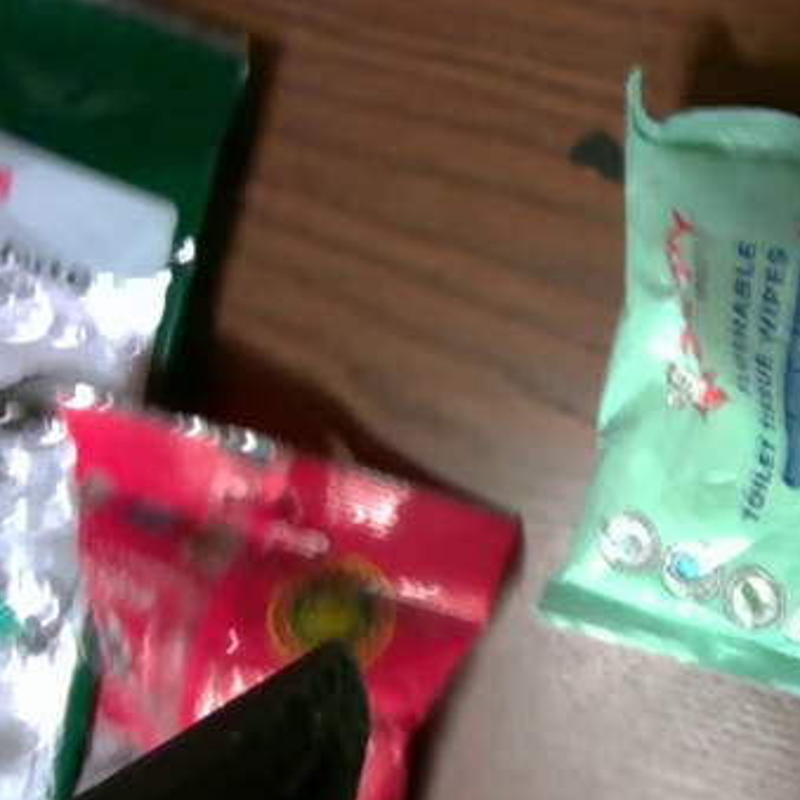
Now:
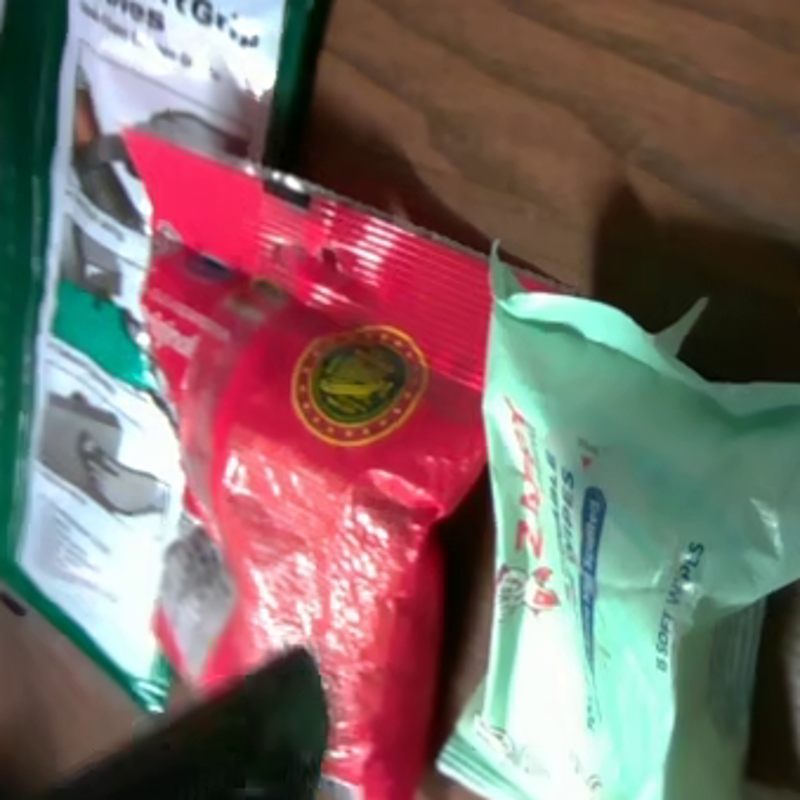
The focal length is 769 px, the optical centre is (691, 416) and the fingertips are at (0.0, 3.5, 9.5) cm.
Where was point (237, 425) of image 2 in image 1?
[213, 665]
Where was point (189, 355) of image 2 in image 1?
[151, 605]
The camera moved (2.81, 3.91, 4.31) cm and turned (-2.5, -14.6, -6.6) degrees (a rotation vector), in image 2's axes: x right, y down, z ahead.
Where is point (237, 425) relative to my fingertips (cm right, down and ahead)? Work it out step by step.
In image 1: (213, 665)
Lens distortion: small
Without the rotation = (213, 665) rotated by (2.5, 14.6, 6.6) degrees = (436, 564)
Shift in x = 436 - 237 = 199 px
Pixels from centre = 436 - 691 = -255 px
Depth = (focal length * move right - pixels from centre * move ahead) / shift = (769 * 2.81 - (-255) * 4.31) / 199 = (2160.89 - (-1099.05)) / 199 = 3259.94 / 199 = 16.4 cm
Right of the camera = (x - centre x) * depth / focal length = (237 - 691) * 16.4 / 769 = -9.7 cm
Down from the camera = (y - centre y) * depth / focal length = (425 - 416) * 16.4 / 769 = 0.2 cm
Offset = (right, down, depth) - fingertips = (-9.7, 0.2, 16.4) - (0.0, 3.5, 9.5) = (-9.7, -3.3, 6.9) cm
Between the fingers? no
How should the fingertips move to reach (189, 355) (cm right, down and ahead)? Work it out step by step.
In image 1: (151, 605)
Lens distortion: small
Without the rotation = (151, 605) rotated by (2.5, 14.6, 6.6) degrees = (393, 504)
Shift in x = 393 - 189 = 204 px
Pixels from centre = 393 - 691 = -298 px
Depth = (focal length * move right - pixels from centre * move ahead) / shift = (769 * 2.81 - (-298) * 4.31) / 204 = (2160.89 - (-1284.38)) / 204 = 3445.27 / 204 = 16.9 cm
Right of the camera: about -11.2 cm
Down from the camera: about -1.4 cm
Offset = (right, down, depth) - fingertips = (-11.2, -1.4, 16.9) - (0.0, 3.5, 9.5) = (-11.2, -4.9, 7.4) cm
Between the fingers? no
